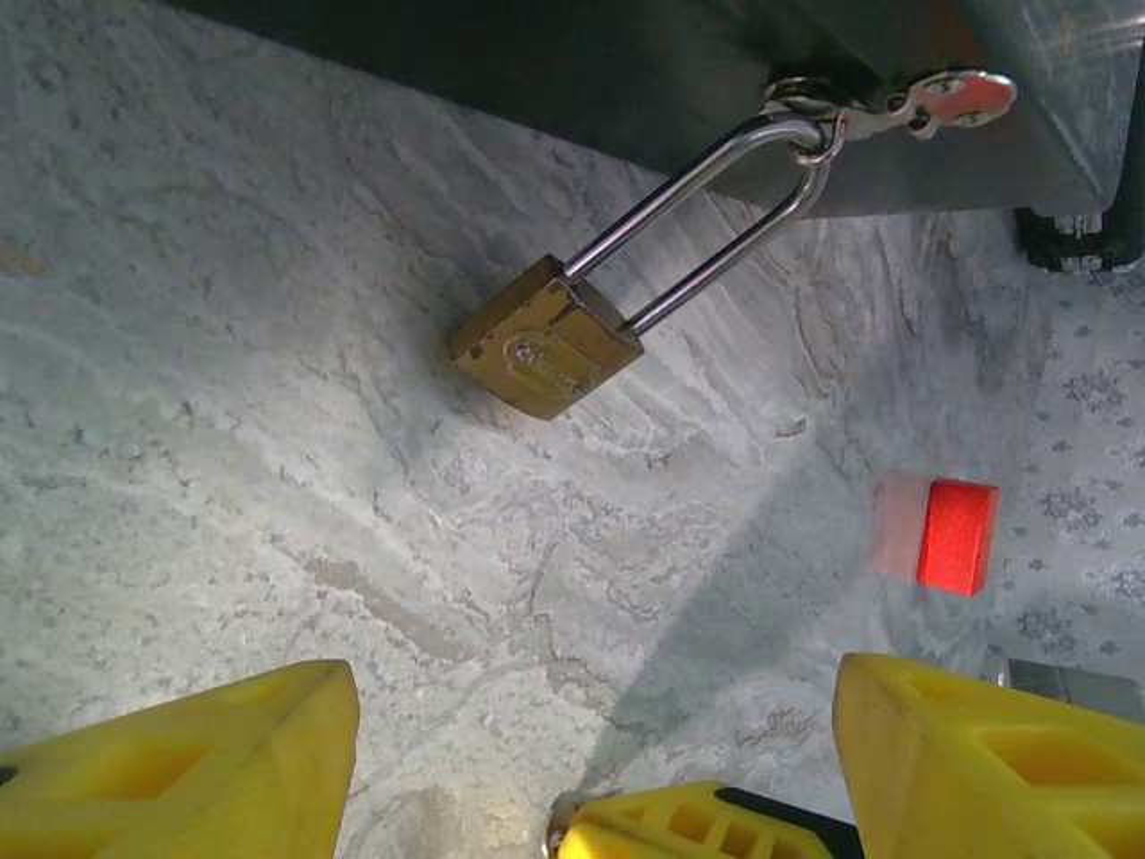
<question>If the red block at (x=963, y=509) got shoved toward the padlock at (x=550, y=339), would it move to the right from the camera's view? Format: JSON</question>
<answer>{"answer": "no"}</answer>
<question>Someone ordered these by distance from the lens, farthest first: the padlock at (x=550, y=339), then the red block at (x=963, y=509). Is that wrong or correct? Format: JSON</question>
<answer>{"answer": "wrong"}</answer>
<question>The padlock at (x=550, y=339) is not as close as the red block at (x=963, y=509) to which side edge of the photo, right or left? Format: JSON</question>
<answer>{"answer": "right"}</answer>
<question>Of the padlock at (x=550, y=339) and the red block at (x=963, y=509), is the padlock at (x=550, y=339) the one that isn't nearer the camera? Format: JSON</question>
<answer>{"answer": "no"}</answer>
